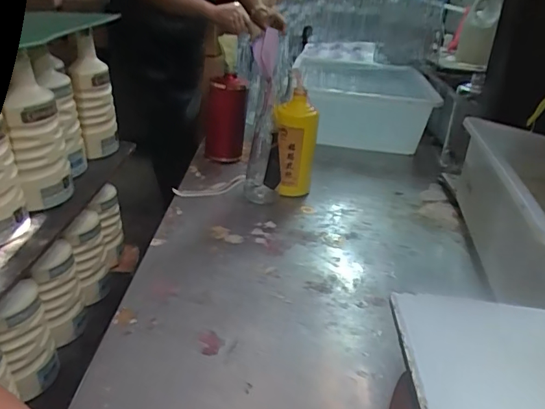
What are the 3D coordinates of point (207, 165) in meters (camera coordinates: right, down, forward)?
(-0.133, -0.080, 0.968)

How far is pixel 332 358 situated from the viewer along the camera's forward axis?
551 millimetres

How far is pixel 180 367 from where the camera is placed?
51.3 cm

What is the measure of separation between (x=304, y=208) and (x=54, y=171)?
0.420m

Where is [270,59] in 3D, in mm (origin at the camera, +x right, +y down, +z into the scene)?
(-2, -222, 728)

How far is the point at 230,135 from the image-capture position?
3.193 ft

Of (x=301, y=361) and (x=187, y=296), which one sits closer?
(x=301, y=361)

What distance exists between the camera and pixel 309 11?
134.7 cm

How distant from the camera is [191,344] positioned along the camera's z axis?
546 millimetres

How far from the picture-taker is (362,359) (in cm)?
55.3

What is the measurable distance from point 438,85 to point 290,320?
0.812 meters

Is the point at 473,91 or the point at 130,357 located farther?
the point at 473,91

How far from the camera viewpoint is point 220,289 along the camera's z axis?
636mm

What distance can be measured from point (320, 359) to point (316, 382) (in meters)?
0.034

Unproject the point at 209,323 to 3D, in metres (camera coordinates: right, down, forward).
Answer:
(-0.076, 0.145, 0.579)

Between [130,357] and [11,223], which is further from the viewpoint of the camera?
[11,223]

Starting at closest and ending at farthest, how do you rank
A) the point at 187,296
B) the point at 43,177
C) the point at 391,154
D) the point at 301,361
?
the point at 301,361
the point at 187,296
the point at 43,177
the point at 391,154

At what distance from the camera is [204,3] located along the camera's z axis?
39.43 inches

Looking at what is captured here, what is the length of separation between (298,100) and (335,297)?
34.5 cm

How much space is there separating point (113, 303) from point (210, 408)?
58.6 cm

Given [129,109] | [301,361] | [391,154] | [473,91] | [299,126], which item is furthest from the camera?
[129,109]

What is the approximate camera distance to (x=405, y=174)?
3.567 feet
